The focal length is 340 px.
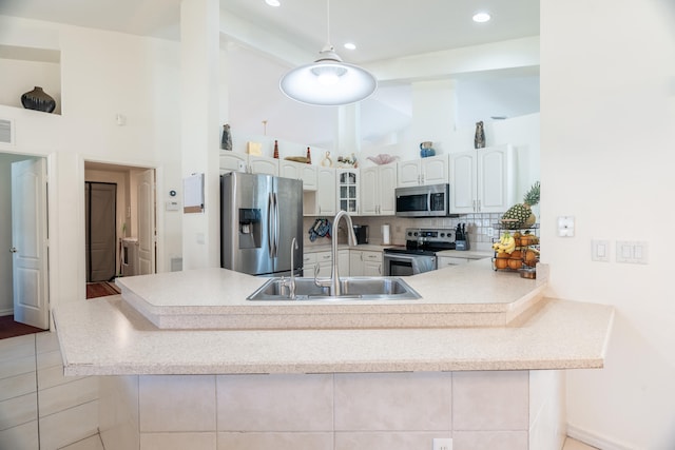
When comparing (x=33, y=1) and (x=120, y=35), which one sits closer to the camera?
(x=33, y=1)

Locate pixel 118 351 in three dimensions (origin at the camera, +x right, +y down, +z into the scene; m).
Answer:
(-0.76, 0.44, 1.19)

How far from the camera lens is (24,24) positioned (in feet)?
12.1

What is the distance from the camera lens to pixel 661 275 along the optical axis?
164 cm

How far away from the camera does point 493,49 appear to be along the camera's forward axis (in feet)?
13.8

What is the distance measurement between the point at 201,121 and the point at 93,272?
5383mm

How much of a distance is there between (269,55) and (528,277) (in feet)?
12.8

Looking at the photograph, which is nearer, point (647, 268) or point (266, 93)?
point (647, 268)

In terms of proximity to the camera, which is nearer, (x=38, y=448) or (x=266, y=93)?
(x=38, y=448)

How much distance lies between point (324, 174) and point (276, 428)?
3.98 m

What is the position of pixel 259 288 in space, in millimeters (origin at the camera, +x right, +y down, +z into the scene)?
(-407, 332, 1802)

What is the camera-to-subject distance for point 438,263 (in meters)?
3.97

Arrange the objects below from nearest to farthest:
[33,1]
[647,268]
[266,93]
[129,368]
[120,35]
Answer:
[129,368]
[647,268]
[33,1]
[120,35]
[266,93]

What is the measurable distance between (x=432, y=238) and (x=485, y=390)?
344 cm

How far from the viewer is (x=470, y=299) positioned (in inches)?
58.4

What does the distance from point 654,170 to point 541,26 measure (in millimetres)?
992

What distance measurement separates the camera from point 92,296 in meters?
5.29

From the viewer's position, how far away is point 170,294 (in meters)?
1.67

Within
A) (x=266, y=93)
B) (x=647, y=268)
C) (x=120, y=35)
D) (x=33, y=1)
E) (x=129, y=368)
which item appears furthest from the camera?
(x=266, y=93)

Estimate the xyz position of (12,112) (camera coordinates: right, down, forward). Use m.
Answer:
(-3.32, -1.15, 3.50)

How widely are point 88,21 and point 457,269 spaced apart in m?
4.63

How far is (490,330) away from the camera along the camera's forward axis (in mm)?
1371

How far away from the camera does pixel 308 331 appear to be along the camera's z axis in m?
1.38
